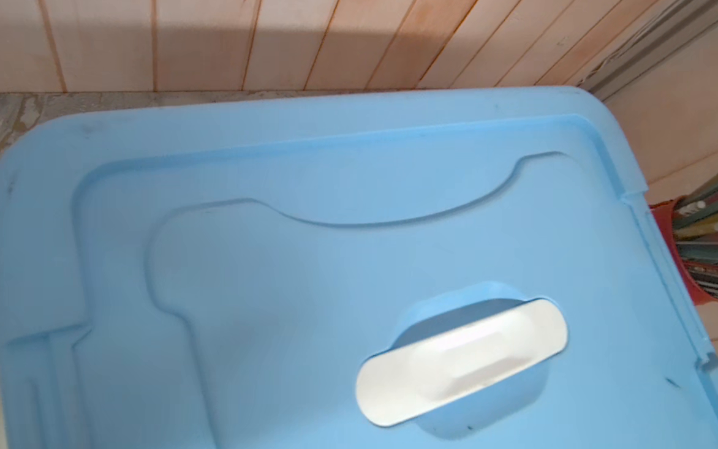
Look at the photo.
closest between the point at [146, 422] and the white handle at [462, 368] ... The point at [146, 422].
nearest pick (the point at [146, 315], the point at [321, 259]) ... The point at [146, 315].
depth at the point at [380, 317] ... 17 cm.
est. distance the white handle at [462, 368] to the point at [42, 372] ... 15 cm.
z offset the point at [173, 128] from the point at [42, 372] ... 4 cm.
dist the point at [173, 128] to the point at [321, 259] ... 7 cm.
